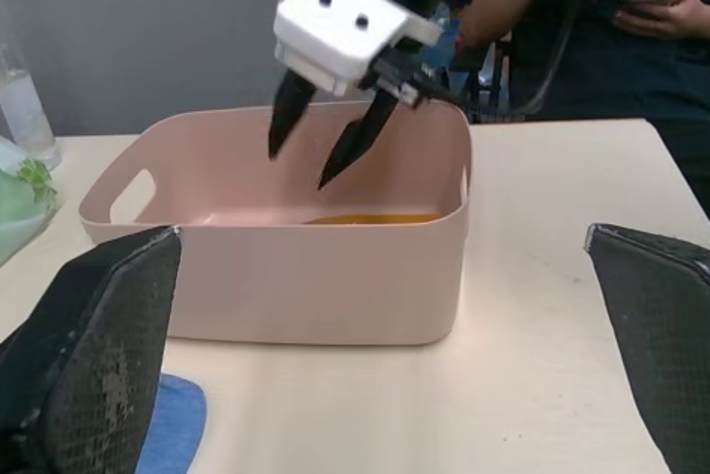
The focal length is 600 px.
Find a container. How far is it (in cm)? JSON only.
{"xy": [217, 170], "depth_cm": 45.3}
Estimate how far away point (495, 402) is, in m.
0.301
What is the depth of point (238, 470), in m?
0.289
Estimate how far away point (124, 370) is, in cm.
7.3
